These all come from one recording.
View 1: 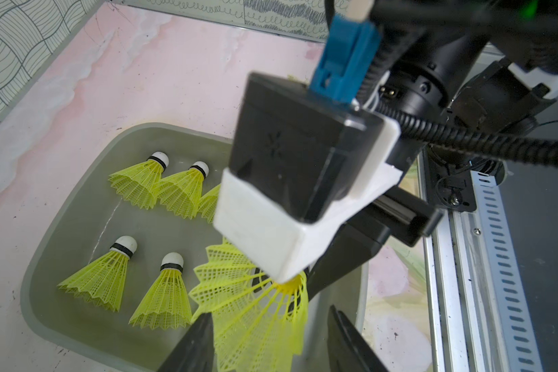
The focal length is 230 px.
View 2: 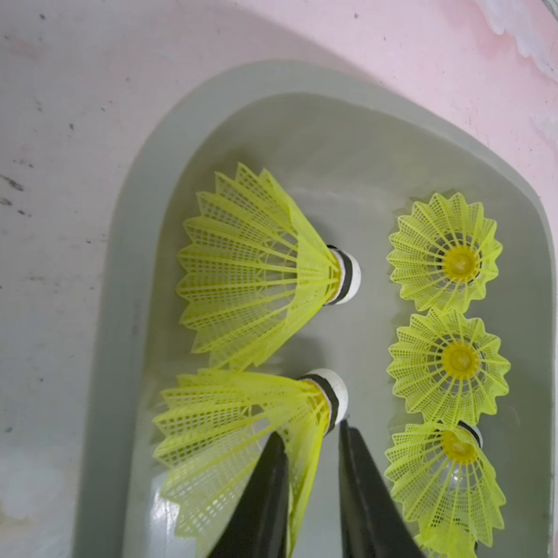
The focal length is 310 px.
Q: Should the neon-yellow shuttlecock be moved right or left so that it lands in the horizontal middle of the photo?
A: Left.
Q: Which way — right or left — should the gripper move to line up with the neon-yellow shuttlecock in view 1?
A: Left.
